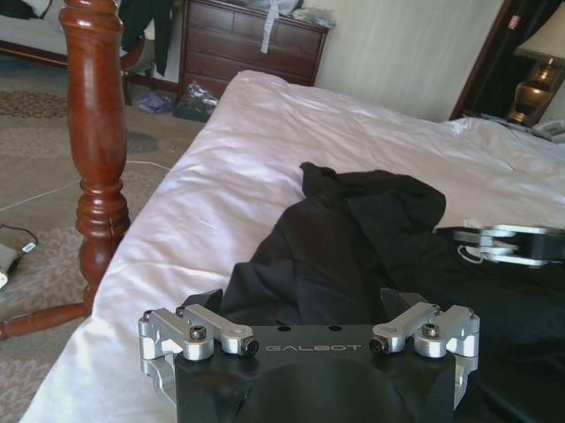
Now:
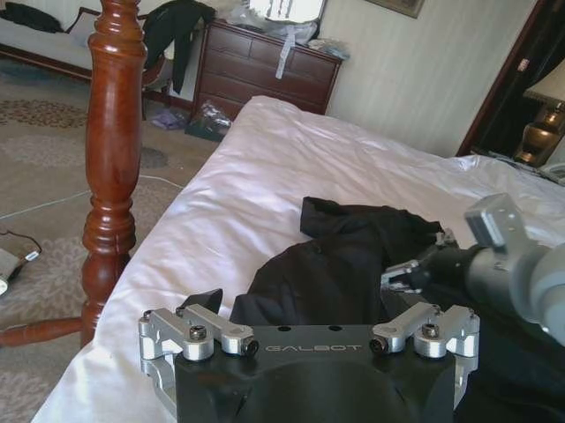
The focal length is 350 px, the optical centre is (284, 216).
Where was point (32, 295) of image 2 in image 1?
[33, 286]
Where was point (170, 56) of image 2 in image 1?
[151, 37]
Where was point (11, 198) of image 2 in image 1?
[2, 192]
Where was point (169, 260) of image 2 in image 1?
[162, 234]
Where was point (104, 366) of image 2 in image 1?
[103, 335]
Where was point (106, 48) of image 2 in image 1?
[78, 22]
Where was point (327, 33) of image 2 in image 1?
[310, 2]
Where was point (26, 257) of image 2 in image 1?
[23, 249]
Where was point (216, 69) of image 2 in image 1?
[200, 47]
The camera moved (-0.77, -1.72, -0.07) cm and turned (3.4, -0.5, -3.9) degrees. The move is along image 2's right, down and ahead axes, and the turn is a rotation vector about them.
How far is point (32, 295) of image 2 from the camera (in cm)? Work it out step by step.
Match in image 1: (33, 286)
Lens distortion: small
Corrected for the turn = (33, 286) rotated by (-3.4, 0.5, 3.9) degrees = (30, 290)
Shift in y = 290 - 295 = -5 px, too small to triangulate
Depth: about 106.7 cm
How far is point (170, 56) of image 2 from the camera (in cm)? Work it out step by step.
Match in image 1: (151, 37)
Lens distortion: small
Corrected for the turn = (151, 37) rotated by (-3.4, 0.5, 3.9) degrees = (170, 55)
Shift in y = 55 - 56 = -1 px, too small to triangulate
Depth: about 260.2 cm
